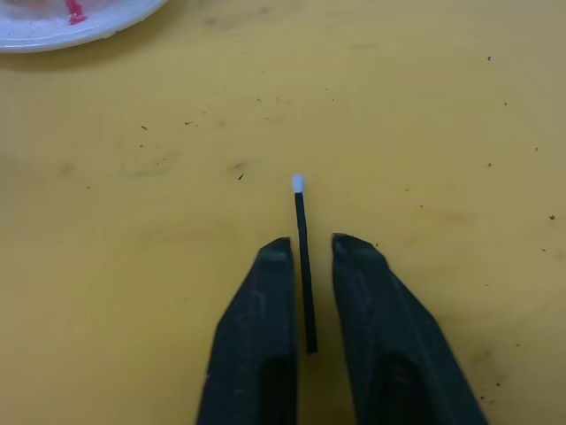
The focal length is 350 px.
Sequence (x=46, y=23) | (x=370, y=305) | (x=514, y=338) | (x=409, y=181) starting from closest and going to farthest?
(x=370, y=305)
(x=514, y=338)
(x=409, y=181)
(x=46, y=23)

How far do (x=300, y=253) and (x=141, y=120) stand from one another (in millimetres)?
87

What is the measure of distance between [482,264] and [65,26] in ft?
0.637

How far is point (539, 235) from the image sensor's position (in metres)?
0.108

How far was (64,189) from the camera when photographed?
0.121m

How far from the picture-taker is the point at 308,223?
0.111 metres

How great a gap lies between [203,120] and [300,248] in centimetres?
6.9

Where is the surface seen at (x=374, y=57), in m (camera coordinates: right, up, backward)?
(0.044, 0.071, -0.161)

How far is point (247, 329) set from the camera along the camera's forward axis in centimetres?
6.6

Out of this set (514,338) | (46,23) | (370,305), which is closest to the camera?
(370,305)

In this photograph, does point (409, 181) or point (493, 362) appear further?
point (409, 181)

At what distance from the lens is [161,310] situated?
0.097 m

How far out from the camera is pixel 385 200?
4.57 inches

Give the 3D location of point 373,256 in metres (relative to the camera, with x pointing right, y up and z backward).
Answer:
(0.023, -0.011, -0.085)

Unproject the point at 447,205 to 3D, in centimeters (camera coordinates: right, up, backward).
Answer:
(5.6, 0.1, -11.5)

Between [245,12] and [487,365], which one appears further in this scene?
[245,12]

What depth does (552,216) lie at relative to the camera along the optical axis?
0.112m

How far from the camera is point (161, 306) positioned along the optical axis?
3.84 inches

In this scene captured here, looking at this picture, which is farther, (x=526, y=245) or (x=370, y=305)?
(x=526, y=245)

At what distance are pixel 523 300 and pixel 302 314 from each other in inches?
2.49

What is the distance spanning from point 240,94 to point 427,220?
0.298ft

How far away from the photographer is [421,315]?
0.070m

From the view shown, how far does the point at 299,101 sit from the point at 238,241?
0.227ft
